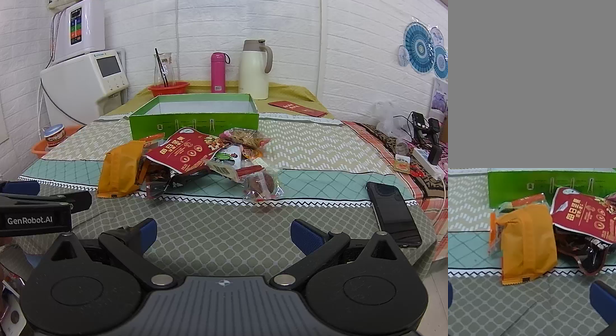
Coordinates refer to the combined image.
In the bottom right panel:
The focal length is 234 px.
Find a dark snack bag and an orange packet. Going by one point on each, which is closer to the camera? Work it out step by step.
Dark snack bag: at (583, 250), depth ≈ 28.3 cm
Orange packet: at (528, 245), depth ≈ 25.3 cm
Compare the depths: 25.3 < 28.3
Closer: orange packet
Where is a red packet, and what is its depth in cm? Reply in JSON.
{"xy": [589, 214], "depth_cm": 31.5}
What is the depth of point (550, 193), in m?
0.40
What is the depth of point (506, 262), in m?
0.25
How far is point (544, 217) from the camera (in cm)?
27.7
